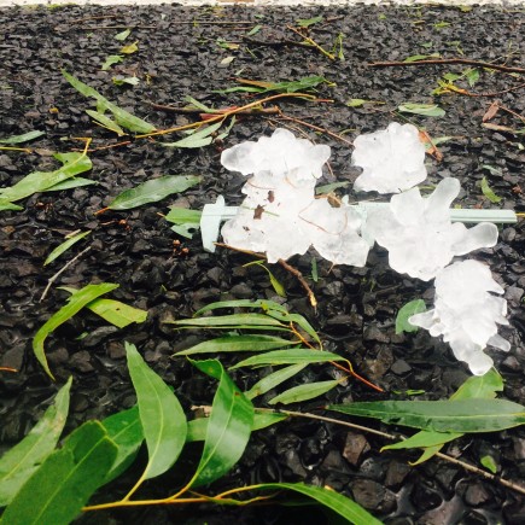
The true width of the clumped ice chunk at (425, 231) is 6.5 centimeters.
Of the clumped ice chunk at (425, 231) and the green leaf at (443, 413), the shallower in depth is the green leaf.
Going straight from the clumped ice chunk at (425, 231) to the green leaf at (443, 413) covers 9.6 centimeters.
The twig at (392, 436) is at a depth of 29.9 centimeters.
